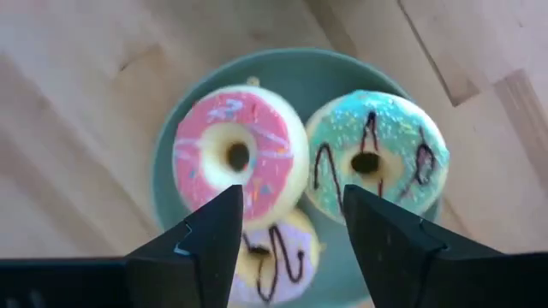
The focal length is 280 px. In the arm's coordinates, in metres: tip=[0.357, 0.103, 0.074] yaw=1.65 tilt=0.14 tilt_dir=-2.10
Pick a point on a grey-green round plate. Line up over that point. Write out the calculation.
Grey-green round plate: pixel (274, 73)
Spot straight below the gripper: (302, 170)
Gap right in the picture ≈ -0.018 m
Gap up in the picture ≈ 0.049 m
Picture right, in the arm's axes = (cos(yaw), sin(yaw)) = (cos(1.65), sin(1.65)) = (-0.079, 0.997)
Picture up, in the arm's axes = (-sin(yaw), cos(yaw)) = (-0.997, -0.079)
Move = gap right · picture right + gap up · picture up = -0.018 · (-0.079, 0.997) + 0.049 · (-0.997, -0.079) = (-0.047, -0.022) m
Target = tip + move = (0.357, 0.103) + (-0.047, -0.022) = (0.310, 0.081) m
Distance to move = √((-0.047)² + (-0.022)²) = 0.052 m
Already lined up (within 0.02 m)? 0.052 ≥ 0.02, so no
